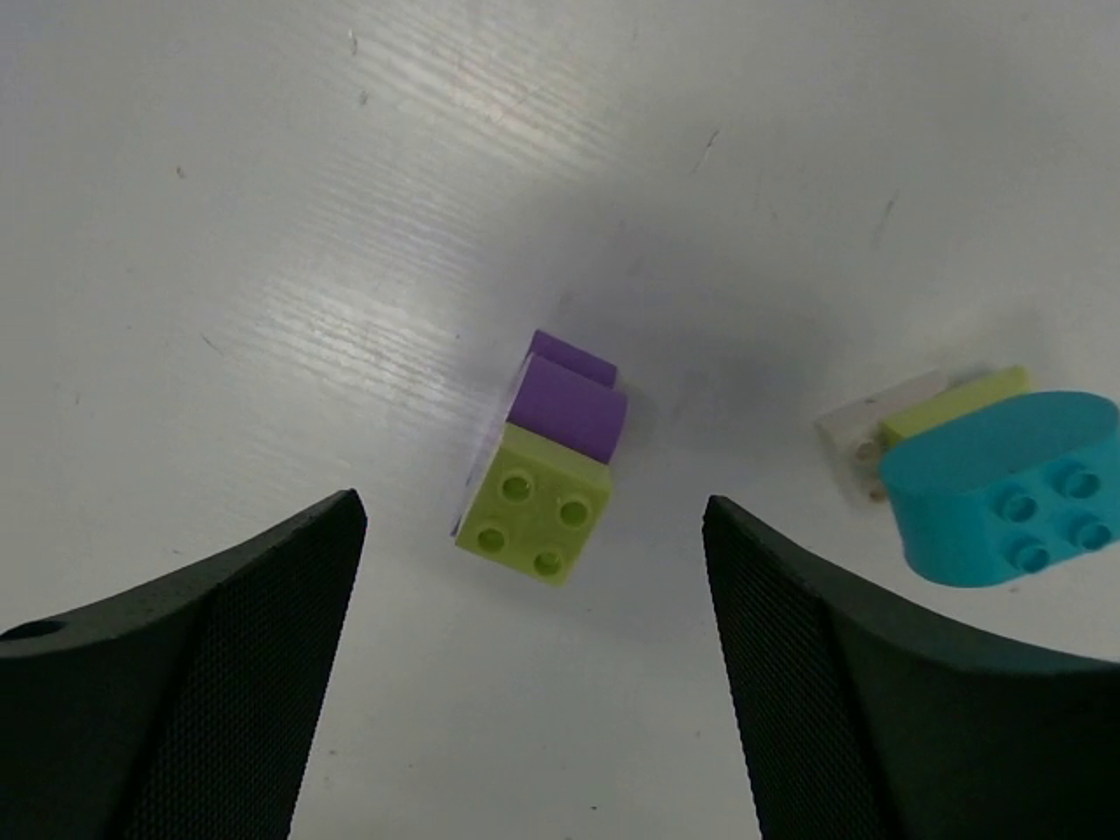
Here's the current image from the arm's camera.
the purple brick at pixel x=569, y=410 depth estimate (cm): 19
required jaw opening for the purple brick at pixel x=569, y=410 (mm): 31
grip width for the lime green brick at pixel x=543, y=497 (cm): 3
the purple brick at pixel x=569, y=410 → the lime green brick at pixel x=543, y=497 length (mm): 29
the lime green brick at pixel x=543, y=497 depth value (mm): 179
